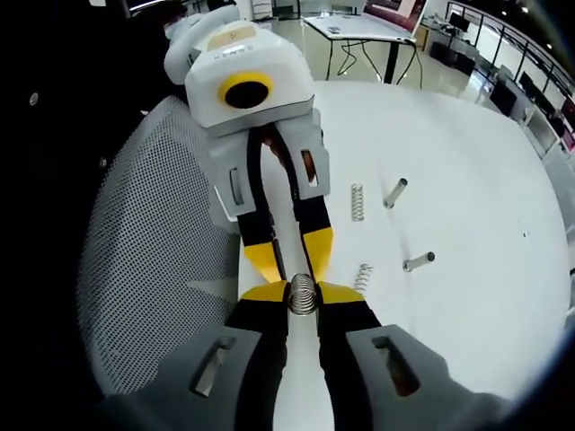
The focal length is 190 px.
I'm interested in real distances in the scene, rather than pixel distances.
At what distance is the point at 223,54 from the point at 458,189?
1.318 ft

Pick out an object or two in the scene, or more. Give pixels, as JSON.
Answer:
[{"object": "mesh chair", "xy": [154, 270]}]

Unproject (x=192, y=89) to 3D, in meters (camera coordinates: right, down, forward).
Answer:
(-0.049, -0.057, 0.069)

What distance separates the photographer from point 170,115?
0.585ft

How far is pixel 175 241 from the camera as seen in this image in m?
0.185

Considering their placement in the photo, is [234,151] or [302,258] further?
[302,258]

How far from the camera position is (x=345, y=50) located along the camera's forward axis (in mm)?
743

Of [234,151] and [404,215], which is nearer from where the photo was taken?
[234,151]

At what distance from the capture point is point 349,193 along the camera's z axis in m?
0.273

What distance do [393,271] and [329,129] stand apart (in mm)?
277

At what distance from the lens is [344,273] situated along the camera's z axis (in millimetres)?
217

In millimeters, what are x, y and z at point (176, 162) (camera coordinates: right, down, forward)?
(-143, -55, 194)

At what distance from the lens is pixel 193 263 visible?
201 mm

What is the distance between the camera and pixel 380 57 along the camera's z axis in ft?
2.392

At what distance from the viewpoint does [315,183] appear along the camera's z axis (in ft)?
0.406

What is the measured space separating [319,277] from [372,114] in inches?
15.27

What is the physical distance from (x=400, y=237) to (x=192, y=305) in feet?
0.928

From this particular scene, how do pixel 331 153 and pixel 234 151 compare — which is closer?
pixel 234 151
